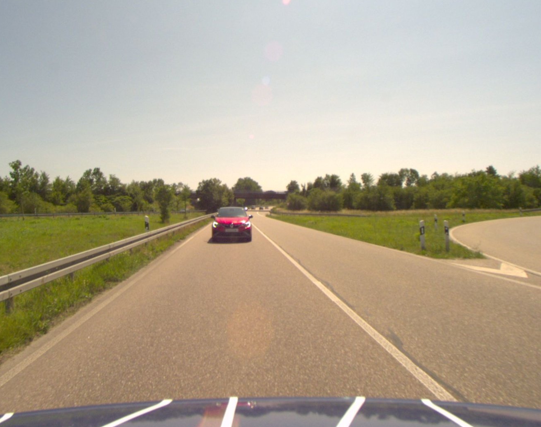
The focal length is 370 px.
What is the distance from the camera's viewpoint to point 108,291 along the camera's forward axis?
7371 mm

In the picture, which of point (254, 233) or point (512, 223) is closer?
point (254, 233)

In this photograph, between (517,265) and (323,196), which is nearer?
(517,265)

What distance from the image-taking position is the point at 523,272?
9.61 meters

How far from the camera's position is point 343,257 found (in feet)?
39.5

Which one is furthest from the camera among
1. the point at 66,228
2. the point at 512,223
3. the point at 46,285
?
the point at 512,223

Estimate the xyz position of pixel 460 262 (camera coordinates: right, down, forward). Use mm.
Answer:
(5194, 1362, 11051)

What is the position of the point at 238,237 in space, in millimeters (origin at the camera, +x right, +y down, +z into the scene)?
(-1518, 1036, 16375)

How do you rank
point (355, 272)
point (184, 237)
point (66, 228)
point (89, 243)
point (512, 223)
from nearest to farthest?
point (355, 272) → point (89, 243) → point (184, 237) → point (66, 228) → point (512, 223)

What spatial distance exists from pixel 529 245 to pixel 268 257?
1185 centimetres

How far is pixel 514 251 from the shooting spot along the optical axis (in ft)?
47.3

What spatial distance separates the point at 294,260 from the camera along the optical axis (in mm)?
11341

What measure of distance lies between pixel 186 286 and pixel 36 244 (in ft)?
34.4

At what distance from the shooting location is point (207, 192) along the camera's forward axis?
204 ft

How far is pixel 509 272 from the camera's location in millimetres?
9575

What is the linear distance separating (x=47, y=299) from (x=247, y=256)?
746 centimetres

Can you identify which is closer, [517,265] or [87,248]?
[517,265]

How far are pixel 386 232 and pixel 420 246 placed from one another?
7.18 m

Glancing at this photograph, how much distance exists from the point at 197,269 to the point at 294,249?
5287 millimetres

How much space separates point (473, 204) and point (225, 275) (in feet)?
227

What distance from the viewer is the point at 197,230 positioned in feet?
82.4

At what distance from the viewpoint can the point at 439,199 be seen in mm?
76591

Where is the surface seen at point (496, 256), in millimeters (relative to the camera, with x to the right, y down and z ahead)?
(6982, 1356, 12614)
